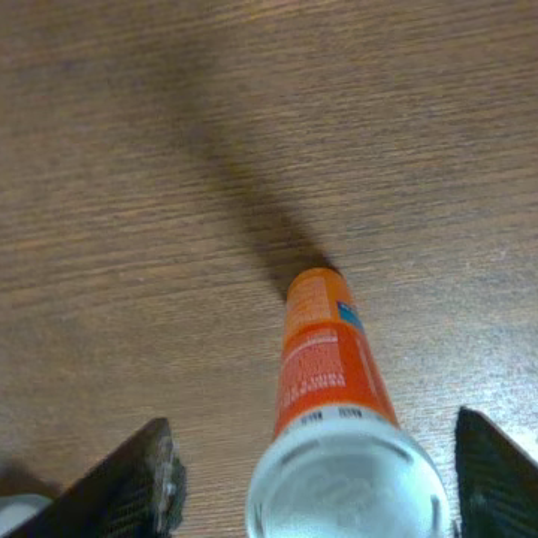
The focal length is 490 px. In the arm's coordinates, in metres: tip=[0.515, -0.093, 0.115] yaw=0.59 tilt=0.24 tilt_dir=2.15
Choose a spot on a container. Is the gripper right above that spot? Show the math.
Container: pixel (347, 480)
Spot straight below the gripper: (293, 445)
Offset right in the image ≈ 0.009 m
Offset up in the image ≈ 0.005 m, ignoring height (the point only appears below the landing spot because of the viewpoint)
Image right, in the arm's axes = (cos(yaw), sin(yaw)) = (cos(0.59), sin(0.59)) = (0.831, 0.556)
Image up, in the arm's axes = (-sin(yaw), cos(yaw)) = (-0.556, 0.831)
Move = offset right · image right + offset up · image up = 0.009 · (0.831, 0.556) + 0.005 · (-0.556, 0.831) = (0.005, 0.009) m
New position = tip + move = (0.515, -0.093) + (0.005, 0.009) = (0.520, -0.084) m
Length of the move = √(0.005² + 0.009²) = 0.010 m
Lined up (within 0.02 m)? 0.010 < 0.02, so yes
